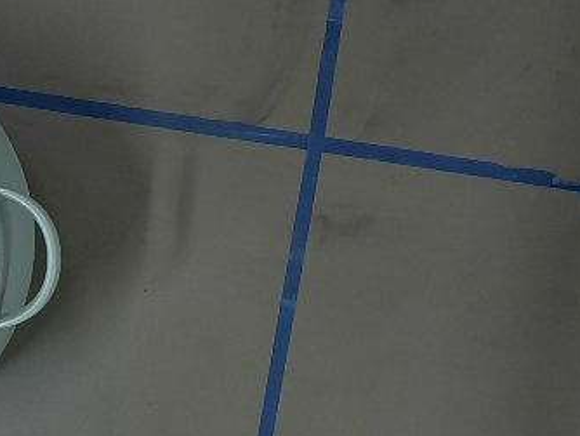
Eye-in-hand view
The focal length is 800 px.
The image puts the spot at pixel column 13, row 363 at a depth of 0.504 meters.
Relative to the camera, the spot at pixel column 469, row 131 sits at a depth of 0.520 meters.
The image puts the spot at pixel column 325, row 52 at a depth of 0.509 meters.
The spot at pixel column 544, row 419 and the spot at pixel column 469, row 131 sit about 0.195 meters from each other.
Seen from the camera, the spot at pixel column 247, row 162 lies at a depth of 0.509 meters.
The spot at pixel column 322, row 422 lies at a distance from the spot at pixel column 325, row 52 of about 0.238 meters.
